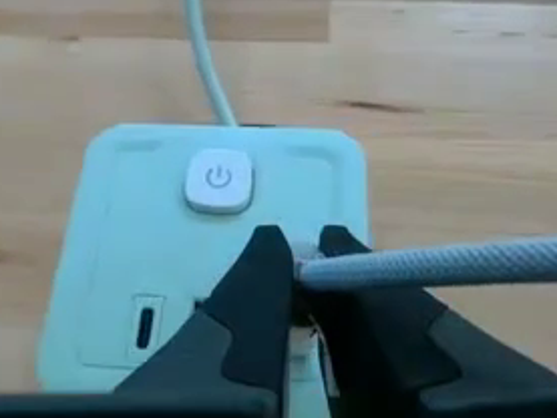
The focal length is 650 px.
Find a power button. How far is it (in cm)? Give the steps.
Position in the image: (218, 175)
Edge pixels: (186, 181), (252, 181)
Apparent size = 252 - 186 = 66 px
Physical size ~ 1.5 cm
Distance from the camera = focal length * physical size / apparent size = 650 * 1.5 / 66 = 14.8 cm
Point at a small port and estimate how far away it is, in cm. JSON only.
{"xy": [147, 312], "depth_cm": 13.1}
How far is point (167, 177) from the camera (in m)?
0.15
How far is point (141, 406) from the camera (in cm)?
3.5
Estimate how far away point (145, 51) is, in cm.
28.1
